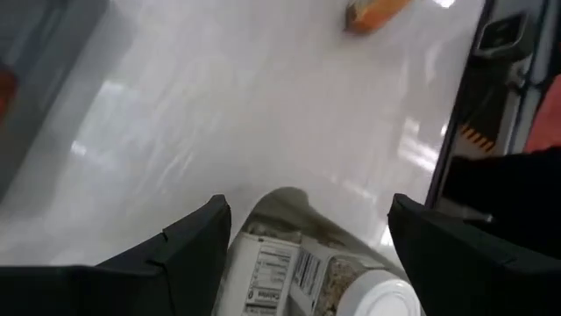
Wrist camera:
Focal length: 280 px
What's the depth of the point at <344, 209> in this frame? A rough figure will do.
approx. 262 millimetres
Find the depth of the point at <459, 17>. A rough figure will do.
approx. 332 millimetres
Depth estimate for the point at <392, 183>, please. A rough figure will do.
approx. 289 millimetres
